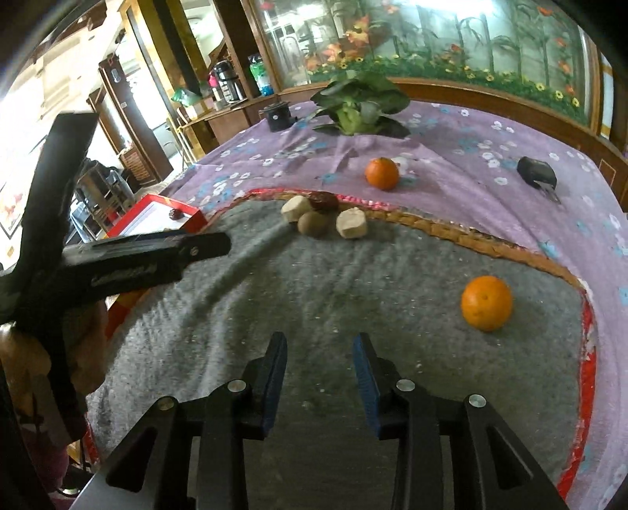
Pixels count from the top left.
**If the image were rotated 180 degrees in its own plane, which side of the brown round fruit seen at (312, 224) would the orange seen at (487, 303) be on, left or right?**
left

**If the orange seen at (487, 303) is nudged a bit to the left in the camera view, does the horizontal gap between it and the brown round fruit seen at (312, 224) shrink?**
yes

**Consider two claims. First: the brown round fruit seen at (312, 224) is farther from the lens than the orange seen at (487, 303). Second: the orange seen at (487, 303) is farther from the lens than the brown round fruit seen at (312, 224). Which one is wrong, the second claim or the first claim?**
the second claim

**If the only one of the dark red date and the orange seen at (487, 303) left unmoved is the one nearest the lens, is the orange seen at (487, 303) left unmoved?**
yes

